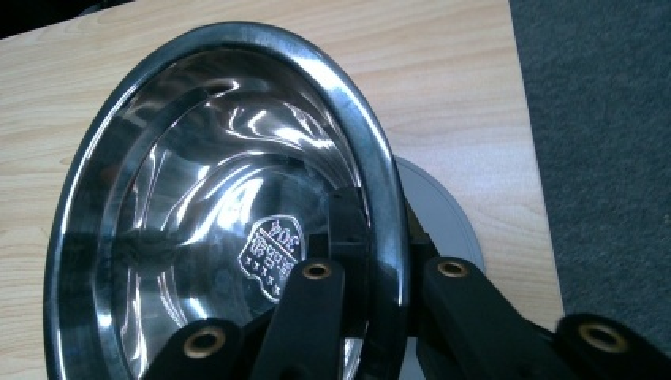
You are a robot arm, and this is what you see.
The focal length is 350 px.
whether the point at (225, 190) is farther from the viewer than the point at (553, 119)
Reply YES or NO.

NO.

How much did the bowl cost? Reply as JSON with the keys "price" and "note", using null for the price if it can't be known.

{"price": null, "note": "The photo doesn't show what the bowl cost, so I can't tell."}

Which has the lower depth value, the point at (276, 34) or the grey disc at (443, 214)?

The point at (276, 34) is closest.

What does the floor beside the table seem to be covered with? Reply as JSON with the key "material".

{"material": "carpet"}

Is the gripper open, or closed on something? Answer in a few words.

Closed on the bowl's rim.

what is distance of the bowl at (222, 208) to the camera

The bowl at (222, 208) sits about 14.4 cm away.

